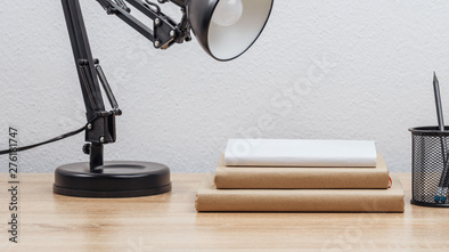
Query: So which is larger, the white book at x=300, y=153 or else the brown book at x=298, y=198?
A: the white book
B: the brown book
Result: B
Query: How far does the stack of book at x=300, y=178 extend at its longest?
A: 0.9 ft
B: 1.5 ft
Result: A
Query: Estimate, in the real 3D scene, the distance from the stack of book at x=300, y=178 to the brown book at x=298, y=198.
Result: 0.1 ft
